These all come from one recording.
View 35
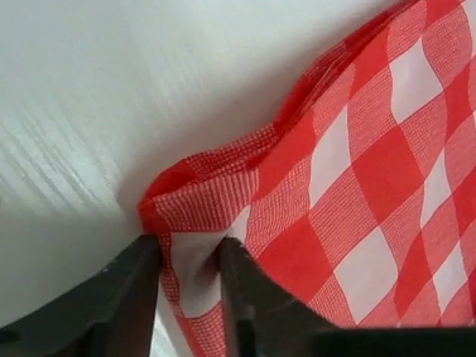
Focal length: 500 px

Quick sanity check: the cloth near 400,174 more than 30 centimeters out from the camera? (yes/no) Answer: no
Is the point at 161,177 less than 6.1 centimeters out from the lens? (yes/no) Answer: no
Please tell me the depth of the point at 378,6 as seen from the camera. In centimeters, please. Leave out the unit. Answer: 21.0
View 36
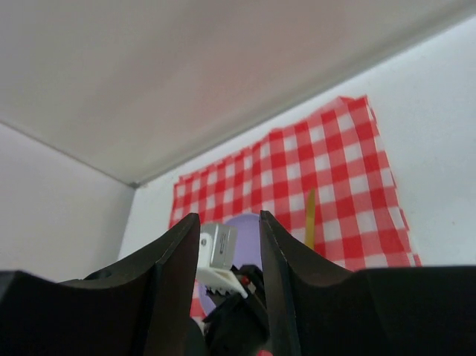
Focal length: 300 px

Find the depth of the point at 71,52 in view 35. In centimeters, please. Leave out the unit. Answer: 13.1
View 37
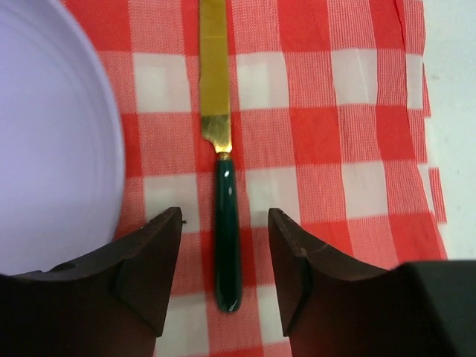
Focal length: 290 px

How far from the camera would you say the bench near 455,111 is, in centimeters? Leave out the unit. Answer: 18.2
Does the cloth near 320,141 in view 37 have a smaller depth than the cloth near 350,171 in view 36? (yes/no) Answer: yes
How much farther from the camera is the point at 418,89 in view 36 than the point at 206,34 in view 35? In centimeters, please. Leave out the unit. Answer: 30.7
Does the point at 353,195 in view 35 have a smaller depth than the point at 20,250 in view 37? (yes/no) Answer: no
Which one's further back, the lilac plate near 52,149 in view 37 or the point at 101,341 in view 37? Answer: lilac plate near 52,149 in view 37
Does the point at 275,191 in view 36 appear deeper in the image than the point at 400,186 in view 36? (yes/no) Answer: yes
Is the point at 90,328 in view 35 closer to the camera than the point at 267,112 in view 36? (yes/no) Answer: yes
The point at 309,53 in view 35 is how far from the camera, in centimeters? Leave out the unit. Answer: 18.7
